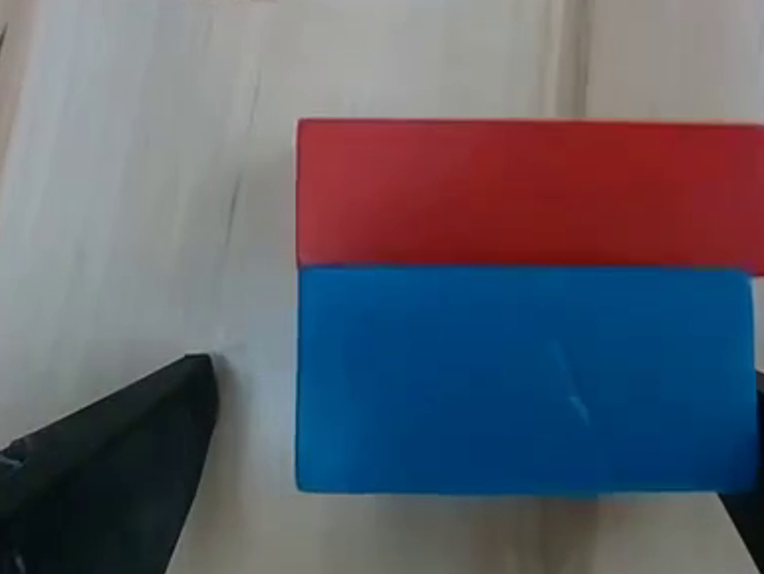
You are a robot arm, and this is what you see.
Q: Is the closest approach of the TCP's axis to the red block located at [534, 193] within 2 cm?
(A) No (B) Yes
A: A
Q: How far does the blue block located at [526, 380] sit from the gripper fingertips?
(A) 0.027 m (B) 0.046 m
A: A
